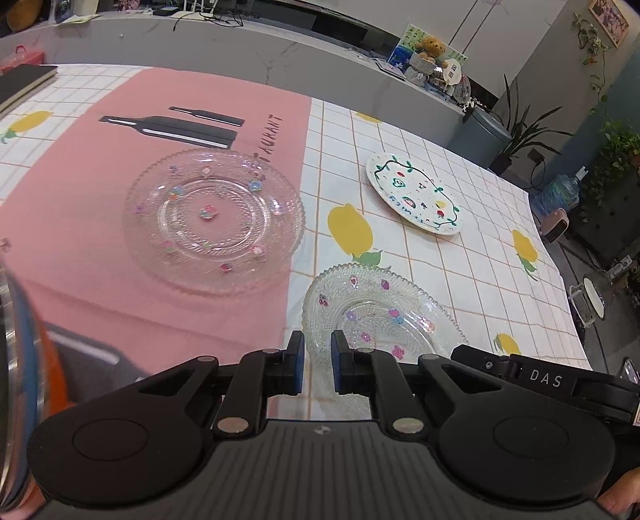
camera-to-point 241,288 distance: 0.208 metres
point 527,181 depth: 1.921 metres
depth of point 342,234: 0.277 metres
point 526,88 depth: 1.280 metres
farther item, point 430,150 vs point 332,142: point 430,150
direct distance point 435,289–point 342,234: 0.109 metres
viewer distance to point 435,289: 0.284 metres
